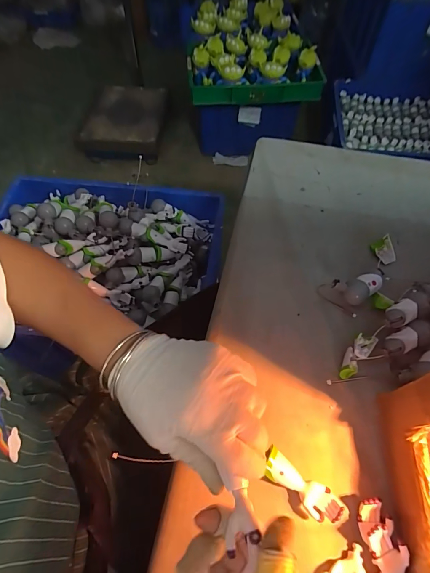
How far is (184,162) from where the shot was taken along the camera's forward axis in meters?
1.847

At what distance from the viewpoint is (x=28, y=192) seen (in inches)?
31.91

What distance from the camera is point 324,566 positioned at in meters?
0.321

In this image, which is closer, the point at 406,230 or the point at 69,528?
the point at 69,528

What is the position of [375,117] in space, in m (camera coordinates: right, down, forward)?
(0.708, -0.744, 1.481)

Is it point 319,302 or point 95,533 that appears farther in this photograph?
point 319,302

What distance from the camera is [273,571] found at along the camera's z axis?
0.183 meters

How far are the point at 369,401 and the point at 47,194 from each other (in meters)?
0.824

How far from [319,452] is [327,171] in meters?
0.494

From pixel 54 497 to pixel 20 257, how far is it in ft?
0.703

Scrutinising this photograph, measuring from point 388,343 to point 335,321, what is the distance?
73 mm

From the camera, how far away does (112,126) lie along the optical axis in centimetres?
174.8

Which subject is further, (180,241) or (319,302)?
(180,241)

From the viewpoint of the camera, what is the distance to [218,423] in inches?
8.60

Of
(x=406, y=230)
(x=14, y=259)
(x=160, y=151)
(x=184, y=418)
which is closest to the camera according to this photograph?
(x=184, y=418)

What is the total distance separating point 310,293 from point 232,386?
280 mm

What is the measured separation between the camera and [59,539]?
258mm

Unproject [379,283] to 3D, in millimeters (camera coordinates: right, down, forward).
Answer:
(237, -3, 472)

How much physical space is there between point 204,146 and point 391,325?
5.195ft

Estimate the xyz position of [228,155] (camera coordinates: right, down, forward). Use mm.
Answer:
(72, -688, 1767)

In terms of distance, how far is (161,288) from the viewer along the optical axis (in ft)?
2.193

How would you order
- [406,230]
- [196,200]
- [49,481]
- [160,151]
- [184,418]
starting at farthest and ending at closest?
[160,151]
[196,200]
[406,230]
[49,481]
[184,418]

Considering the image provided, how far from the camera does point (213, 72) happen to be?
4.598 feet
